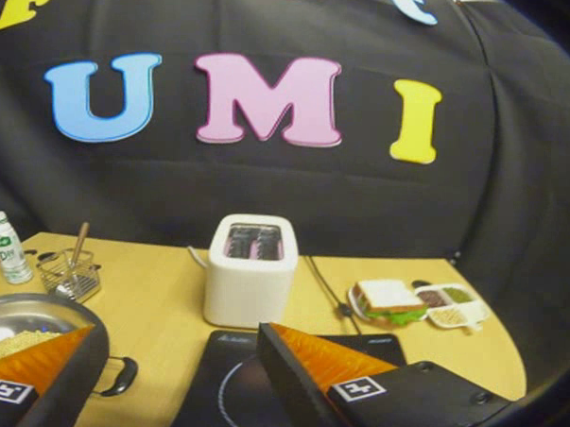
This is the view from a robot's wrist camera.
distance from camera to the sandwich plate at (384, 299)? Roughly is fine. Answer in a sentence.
The depth is 45 cm.
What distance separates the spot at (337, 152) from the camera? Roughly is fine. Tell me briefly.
Roughly 71 cm from the viewpoint.
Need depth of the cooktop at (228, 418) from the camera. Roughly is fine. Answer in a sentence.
It's roughly 21 cm from the lens.
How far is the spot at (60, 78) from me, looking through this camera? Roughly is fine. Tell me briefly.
Estimated at 51 cm.
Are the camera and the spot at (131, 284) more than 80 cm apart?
No
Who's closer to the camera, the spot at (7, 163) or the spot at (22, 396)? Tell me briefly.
the spot at (22, 396)
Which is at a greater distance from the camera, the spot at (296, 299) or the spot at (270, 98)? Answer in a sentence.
The spot at (270, 98) is further away.
